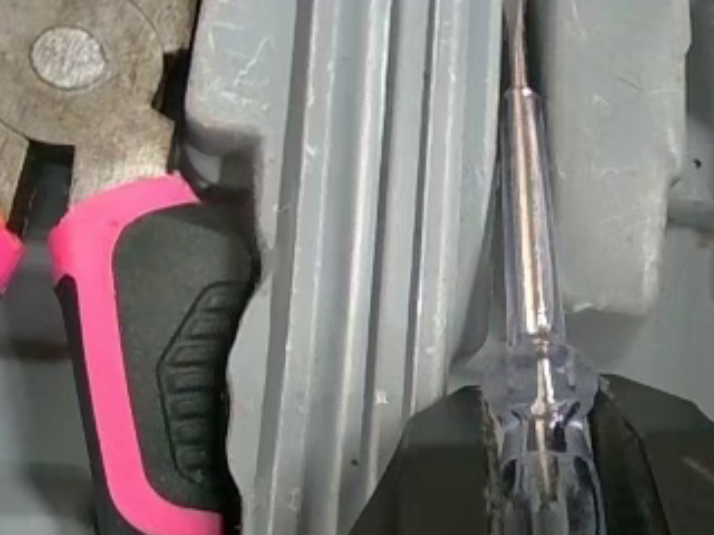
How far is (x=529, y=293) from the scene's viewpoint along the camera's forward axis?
4.05 inches

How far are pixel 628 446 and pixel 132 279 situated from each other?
5.6 cm

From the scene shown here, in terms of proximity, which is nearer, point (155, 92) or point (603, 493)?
point (603, 493)

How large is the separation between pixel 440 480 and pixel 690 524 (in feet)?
0.074

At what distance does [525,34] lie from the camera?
4.74 inches

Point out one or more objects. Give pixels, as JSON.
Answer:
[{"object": "clear-handled screwdriver", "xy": [525, 395]}]

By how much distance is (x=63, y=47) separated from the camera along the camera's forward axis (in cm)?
10.7

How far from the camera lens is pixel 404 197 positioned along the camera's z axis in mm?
106

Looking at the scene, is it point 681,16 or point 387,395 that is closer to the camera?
point 387,395

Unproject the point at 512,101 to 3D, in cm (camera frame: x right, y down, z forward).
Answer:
(2.0, -2.1, 11.4)

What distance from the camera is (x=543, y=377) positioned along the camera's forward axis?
0.305 feet

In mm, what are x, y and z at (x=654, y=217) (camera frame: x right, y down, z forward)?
(39, -7, 112)

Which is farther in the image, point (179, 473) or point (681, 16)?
point (681, 16)

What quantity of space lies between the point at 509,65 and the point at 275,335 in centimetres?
4.8

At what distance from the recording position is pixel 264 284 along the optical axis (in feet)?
0.340

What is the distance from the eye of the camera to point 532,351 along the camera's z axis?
0.097 meters

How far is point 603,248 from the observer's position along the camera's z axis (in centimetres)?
10.9
